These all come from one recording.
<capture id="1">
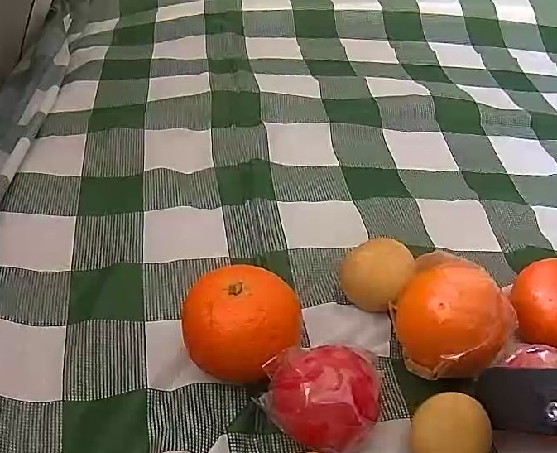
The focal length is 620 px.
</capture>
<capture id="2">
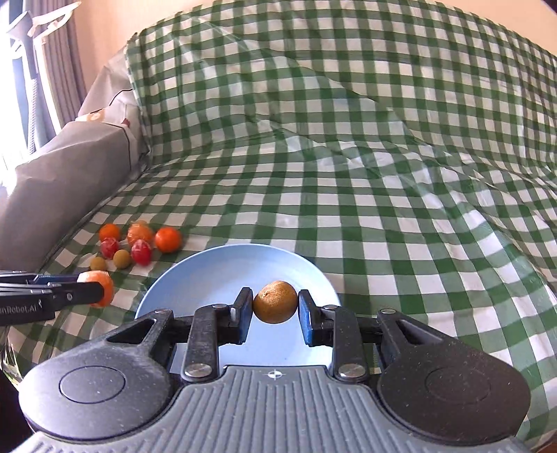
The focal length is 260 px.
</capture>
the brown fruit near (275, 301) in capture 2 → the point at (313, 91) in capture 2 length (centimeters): 54.2
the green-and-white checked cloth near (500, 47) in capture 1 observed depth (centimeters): 41.1
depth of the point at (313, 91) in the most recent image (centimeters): 52.4
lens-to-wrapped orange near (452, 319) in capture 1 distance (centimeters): 18.4
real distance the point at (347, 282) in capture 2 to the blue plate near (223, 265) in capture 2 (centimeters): 14.4
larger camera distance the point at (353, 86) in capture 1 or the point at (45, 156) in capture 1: point at (353, 86) in capture 1
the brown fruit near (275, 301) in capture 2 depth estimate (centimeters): 12.3
